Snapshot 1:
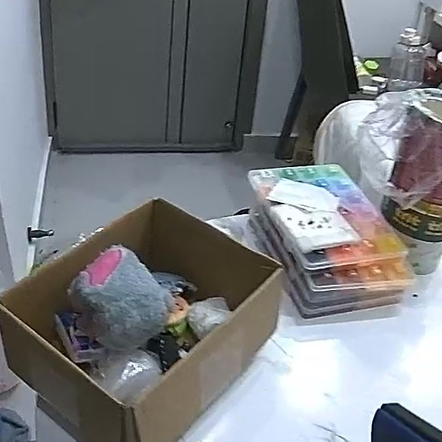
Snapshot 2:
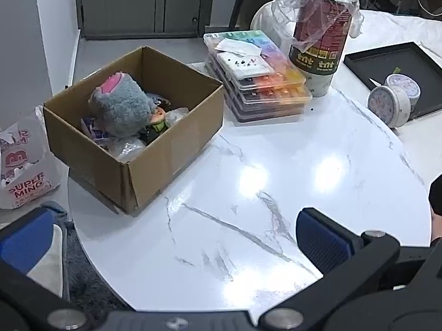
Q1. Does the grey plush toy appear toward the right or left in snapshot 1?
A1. left

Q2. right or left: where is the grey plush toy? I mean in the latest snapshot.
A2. left

